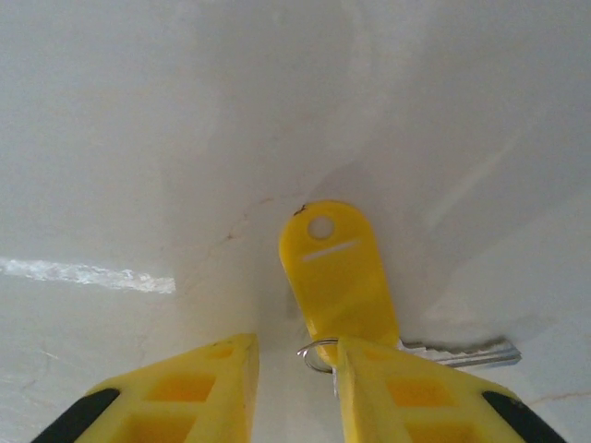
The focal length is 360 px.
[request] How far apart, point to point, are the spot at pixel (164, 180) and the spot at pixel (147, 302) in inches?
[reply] 1.3 in.
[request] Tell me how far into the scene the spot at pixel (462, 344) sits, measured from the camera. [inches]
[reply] 3.9 in.
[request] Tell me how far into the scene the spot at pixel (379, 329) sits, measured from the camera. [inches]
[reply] 3.6 in.
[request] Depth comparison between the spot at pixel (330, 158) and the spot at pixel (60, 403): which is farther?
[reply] The spot at pixel (60, 403).
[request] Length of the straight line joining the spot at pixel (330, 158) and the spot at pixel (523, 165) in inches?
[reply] 1.7 in.
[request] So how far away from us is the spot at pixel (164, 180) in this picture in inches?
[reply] 3.0 in.
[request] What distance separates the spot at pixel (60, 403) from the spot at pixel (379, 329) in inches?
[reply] 3.6 in.
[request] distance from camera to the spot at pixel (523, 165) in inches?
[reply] 3.2 in.
